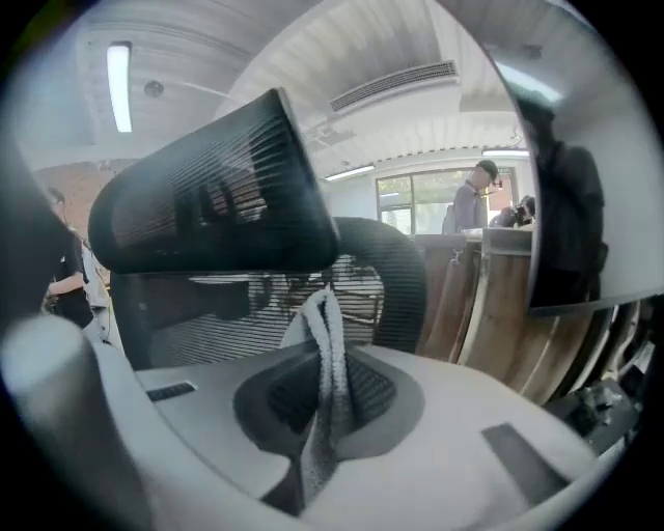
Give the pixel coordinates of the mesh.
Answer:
(384,275)

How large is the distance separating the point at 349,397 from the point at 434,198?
372.7cm

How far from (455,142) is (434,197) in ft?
3.851

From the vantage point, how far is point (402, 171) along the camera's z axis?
2.934m

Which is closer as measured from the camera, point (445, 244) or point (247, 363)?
point (247, 363)

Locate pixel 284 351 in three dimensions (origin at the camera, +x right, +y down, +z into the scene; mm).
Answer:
(-30, 54, 85)

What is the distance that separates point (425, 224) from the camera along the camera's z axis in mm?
3022

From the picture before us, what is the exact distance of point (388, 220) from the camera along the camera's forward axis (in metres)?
3.364

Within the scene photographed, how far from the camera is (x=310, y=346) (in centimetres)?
9.4

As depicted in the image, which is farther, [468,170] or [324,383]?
[468,170]

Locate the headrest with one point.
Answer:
(218, 207)

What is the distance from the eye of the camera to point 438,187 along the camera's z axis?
2715mm

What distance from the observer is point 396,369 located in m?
0.065

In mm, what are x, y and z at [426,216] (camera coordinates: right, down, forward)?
(1979, -990, 2974)

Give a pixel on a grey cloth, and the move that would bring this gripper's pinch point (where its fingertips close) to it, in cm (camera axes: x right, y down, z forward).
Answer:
[327, 354], offset (0.3, 0.5, -1.6)

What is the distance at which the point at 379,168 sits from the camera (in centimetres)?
300.9

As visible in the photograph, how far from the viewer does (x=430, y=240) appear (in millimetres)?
481

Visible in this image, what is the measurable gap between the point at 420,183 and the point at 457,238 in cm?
323.9

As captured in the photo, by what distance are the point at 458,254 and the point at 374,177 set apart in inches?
133.06

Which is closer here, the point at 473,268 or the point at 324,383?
the point at 324,383
